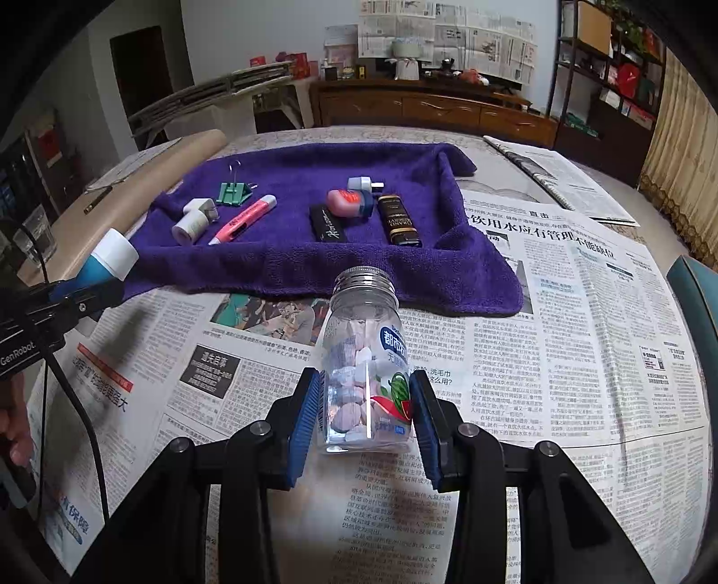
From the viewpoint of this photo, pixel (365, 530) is 10.5 centimeters away.
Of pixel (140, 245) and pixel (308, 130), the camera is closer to pixel (140, 245).
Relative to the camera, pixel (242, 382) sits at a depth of 15.8 centimeters.
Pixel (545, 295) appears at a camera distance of 18.9 centimeters.
